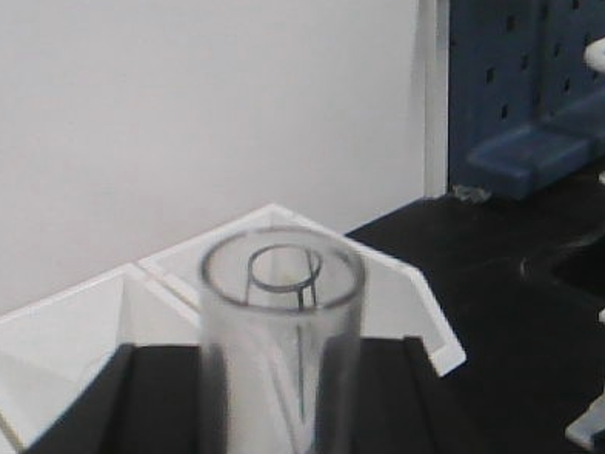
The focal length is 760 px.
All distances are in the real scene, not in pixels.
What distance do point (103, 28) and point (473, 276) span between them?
443 millimetres

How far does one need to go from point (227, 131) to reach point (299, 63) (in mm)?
109

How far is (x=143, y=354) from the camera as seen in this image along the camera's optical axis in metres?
0.112

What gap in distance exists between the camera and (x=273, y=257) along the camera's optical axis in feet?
0.341

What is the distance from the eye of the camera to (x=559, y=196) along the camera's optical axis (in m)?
0.954

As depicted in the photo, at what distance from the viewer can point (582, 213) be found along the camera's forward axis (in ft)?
2.987

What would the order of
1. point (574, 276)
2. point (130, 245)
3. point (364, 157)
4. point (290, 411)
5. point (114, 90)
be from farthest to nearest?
1. point (364, 157)
2. point (574, 276)
3. point (130, 245)
4. point (114, 90)
5. point (290, 411)

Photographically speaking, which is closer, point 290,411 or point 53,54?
point 290,411

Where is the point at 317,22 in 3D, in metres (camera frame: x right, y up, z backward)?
(0.017, 0.214, -0.794)

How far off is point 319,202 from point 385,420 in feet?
2.624

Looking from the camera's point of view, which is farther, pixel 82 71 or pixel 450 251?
pixel 450 251

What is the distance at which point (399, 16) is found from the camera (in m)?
0.866

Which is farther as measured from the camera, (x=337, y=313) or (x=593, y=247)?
(x=593, y=247)

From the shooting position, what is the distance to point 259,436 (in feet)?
0.309

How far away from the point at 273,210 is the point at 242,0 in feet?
0.670

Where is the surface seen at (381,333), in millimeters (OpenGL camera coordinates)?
(66, -89, -647)

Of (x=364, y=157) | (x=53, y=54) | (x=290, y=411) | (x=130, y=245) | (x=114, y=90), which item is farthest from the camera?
(x=364, y=157)

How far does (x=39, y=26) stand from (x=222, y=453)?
586 millimetres

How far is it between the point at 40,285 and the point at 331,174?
35.7 centimetres

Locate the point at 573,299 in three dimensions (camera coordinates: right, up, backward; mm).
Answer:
(264, -70, -761)

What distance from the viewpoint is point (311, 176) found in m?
0.869

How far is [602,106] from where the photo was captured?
1.065 meters

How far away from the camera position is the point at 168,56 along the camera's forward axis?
2.281ft
